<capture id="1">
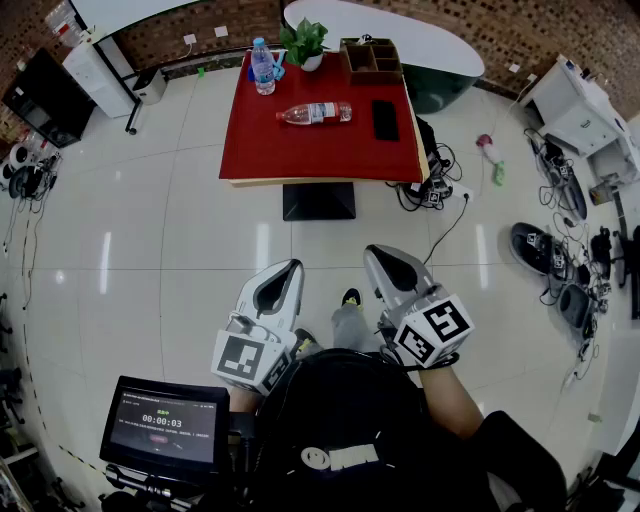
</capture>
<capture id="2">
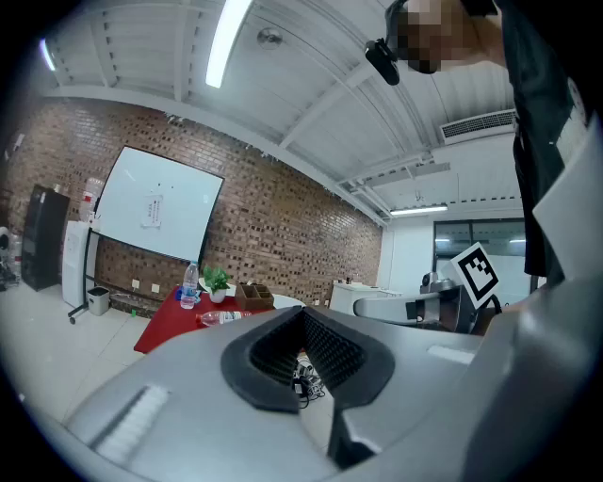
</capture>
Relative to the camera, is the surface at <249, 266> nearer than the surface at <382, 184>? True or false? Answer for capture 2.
true
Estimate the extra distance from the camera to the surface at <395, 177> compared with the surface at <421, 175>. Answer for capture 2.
roughly 37cm
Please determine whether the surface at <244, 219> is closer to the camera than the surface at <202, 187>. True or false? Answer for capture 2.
false
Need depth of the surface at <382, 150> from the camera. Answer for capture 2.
roughly 186cm
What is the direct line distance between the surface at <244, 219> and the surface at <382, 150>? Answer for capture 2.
roughly 232cm
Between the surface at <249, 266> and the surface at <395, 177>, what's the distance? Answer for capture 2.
roughly 288cm
